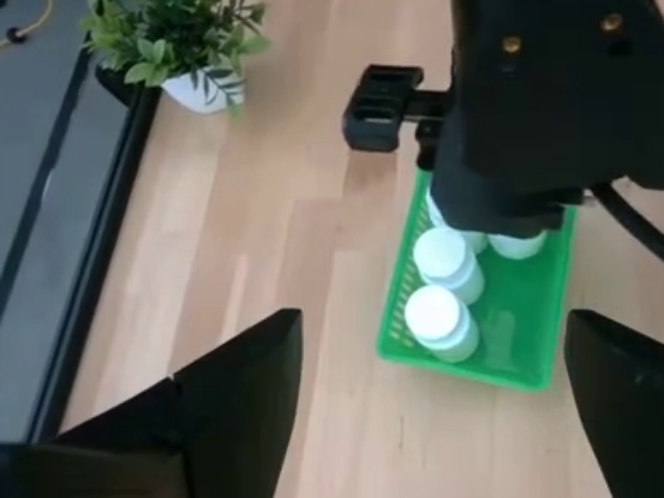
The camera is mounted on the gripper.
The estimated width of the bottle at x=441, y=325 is 3.7 cm.
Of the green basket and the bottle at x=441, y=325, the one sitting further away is the green basket.
